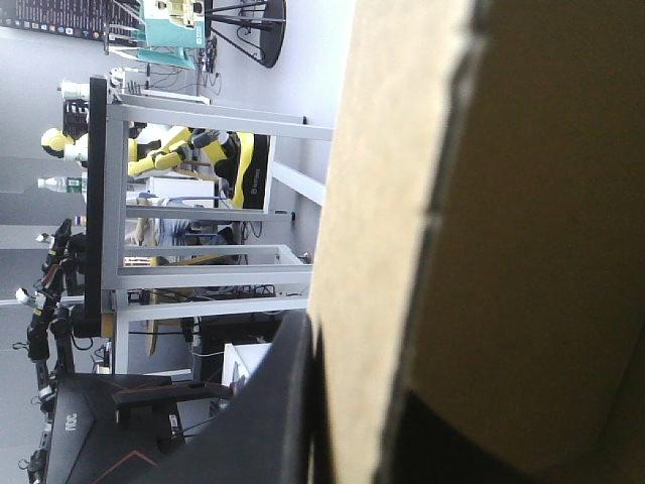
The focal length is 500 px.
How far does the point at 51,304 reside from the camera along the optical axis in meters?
1.877

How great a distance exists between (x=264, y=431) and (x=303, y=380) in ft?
0.059

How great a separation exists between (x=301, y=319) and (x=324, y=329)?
14mm

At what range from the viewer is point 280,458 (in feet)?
0.206

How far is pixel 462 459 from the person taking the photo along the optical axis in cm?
6.2

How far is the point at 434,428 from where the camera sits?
2.78 inches

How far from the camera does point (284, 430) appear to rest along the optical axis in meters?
0.070

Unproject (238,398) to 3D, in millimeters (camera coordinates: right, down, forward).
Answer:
(-13, 29, 80)

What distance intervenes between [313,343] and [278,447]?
0.037 m

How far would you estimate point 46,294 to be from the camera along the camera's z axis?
6.200ft

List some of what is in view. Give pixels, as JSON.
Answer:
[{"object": "box", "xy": [484, 202]}]

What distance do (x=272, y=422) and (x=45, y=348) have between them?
81.36 inches

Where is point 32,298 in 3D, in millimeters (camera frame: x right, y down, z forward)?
(-1064, 306, 1883)

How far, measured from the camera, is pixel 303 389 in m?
0.085

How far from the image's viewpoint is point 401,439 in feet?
0.222
